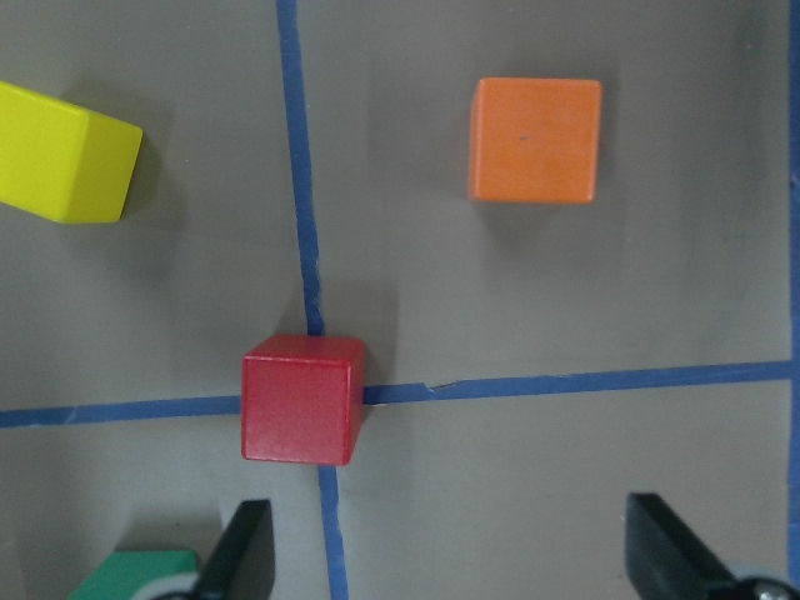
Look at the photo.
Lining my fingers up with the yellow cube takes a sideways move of 155 mm to the left.
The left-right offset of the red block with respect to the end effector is 57 mm to the left.
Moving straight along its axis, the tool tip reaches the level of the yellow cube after 99 mm.
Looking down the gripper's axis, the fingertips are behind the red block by 100 mm.
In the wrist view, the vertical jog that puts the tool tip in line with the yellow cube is 108 mm up.
